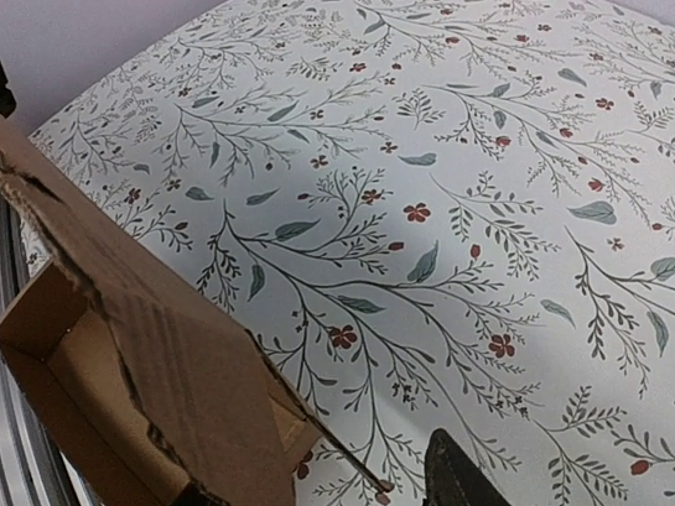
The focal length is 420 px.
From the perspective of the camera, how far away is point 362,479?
0.189 m

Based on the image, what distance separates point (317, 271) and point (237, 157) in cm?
14.6

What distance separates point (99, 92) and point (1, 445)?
50.0cm

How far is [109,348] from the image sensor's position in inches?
9.61

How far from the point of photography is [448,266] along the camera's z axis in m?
0.246

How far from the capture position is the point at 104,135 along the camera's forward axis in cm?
44.1

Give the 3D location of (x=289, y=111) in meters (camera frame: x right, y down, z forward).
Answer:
(-0.044, -0.129, 0.370)

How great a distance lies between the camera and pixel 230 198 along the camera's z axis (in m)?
0.321

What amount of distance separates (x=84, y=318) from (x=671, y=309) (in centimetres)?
37.4

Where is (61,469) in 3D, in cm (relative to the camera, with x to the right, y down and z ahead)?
(-19.4, 15.7, 22.9)

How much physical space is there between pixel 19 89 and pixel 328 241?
0.598 m

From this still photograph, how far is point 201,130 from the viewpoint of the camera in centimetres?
38.9

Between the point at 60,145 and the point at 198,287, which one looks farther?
the point at 60,145

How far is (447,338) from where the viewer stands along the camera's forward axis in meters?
0.222

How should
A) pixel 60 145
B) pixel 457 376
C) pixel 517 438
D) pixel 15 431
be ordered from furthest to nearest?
pixel 60 145 > pixel 15 431 > pixel 457 376 > pixel 517 438

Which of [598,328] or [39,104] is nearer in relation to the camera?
[598,328]

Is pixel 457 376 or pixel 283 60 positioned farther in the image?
pixel 283 60

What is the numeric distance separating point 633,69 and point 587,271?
0.811ft

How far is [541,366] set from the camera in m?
0.199

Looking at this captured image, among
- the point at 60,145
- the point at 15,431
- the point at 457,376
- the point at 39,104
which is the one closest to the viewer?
the point at 457,376

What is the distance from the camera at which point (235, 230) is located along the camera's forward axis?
0.301 metres

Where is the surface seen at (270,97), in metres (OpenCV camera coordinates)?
(-0.066, -0.154, 0.394)

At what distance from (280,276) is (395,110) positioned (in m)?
0.173
